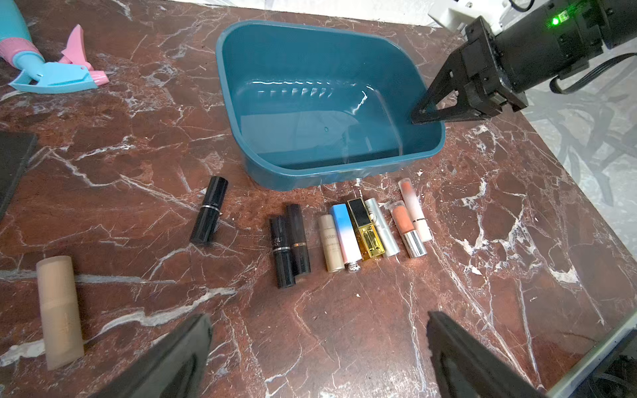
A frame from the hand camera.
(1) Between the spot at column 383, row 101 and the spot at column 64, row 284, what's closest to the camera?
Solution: The spot at column 64, row 284
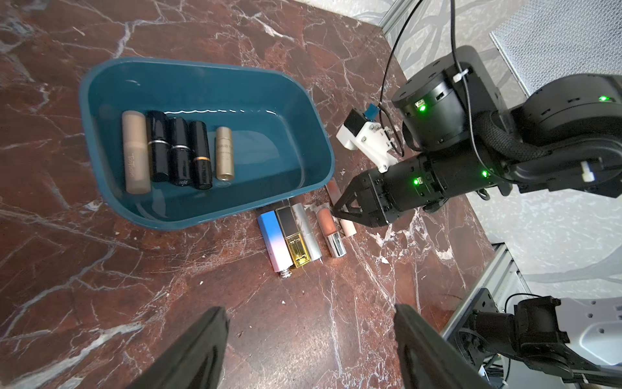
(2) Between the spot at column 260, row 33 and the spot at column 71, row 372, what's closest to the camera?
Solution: The spot at column 71, row 372
